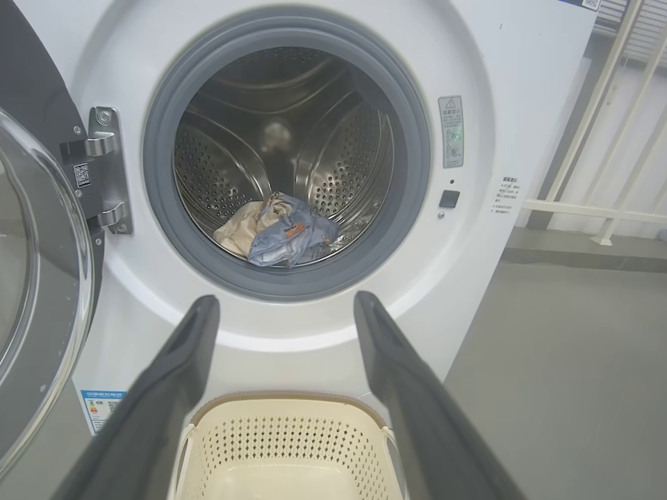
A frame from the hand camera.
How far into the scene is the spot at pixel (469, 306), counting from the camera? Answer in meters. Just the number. 0.492
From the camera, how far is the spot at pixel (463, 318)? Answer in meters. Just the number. 0.502
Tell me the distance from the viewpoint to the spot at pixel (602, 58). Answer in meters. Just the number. 1.089
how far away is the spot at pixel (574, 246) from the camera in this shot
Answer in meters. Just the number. 1.404
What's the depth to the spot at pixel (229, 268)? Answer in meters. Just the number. 0.432
